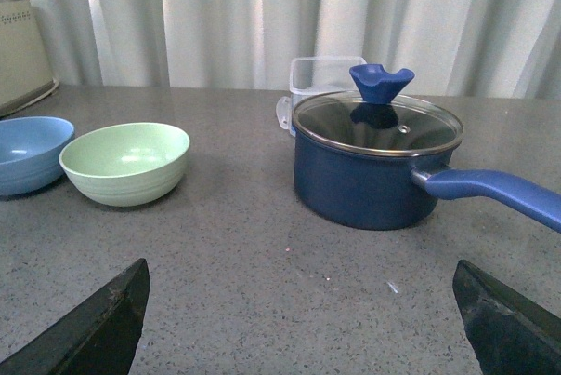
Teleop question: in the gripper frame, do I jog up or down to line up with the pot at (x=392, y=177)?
Down.

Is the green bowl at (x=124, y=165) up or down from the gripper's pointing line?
Down.

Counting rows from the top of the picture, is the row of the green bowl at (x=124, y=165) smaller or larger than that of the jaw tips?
Smaller.

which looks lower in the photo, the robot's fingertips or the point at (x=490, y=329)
The point at (x=490, y=329).

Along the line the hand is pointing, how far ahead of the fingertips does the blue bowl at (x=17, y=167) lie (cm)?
25.9cm.

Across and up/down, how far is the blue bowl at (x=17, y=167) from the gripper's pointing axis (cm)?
Left 26.3cm and down 10.2cm.

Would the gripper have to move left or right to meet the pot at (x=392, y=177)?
Right.

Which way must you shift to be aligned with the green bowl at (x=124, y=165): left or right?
Left.

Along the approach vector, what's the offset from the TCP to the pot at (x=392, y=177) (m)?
0.209m.

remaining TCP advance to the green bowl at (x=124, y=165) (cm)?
32.9cm.

